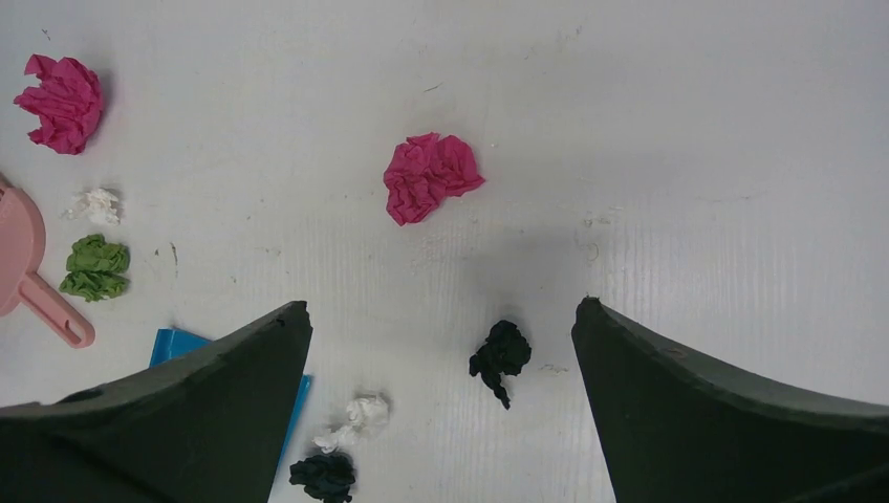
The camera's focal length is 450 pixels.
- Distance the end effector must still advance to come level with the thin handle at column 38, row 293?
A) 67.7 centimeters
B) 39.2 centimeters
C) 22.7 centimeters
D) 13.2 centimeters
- D) 13.2 centimeters
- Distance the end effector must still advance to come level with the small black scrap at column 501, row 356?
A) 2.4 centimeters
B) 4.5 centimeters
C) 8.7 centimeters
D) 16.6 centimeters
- B) 4.5 centimeters
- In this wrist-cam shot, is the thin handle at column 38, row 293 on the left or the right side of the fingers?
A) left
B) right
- A) left
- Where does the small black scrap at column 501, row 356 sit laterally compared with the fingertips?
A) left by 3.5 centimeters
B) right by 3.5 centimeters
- B) right by 3.5 centimeters
